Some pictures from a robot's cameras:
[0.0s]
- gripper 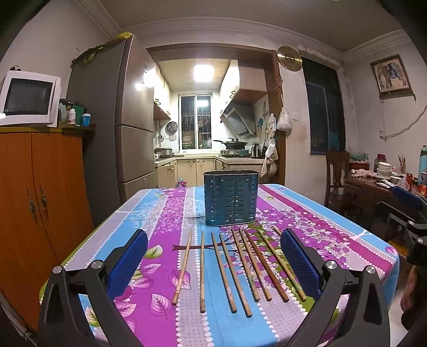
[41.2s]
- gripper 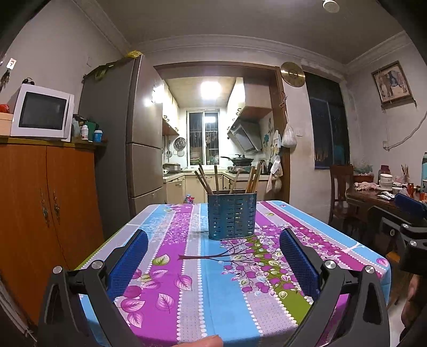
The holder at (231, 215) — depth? 46.9 cm.
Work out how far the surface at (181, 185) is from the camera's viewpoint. 224.3 cm.
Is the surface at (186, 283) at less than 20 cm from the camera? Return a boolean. False
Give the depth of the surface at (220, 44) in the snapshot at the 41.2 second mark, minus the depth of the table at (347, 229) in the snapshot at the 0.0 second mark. 114.6 cm.
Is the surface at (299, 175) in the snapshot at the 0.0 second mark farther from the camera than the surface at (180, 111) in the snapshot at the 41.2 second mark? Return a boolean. False
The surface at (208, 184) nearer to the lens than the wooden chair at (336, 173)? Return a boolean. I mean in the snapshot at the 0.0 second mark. True
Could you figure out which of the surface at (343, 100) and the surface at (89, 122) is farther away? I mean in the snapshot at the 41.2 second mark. The surface at (343, 100).
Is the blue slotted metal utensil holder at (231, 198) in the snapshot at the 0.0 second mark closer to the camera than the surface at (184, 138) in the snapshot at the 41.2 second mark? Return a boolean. True
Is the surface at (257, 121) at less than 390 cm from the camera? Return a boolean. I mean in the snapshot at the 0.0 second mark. True
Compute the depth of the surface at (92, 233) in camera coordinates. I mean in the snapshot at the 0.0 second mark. 35.5 cm.
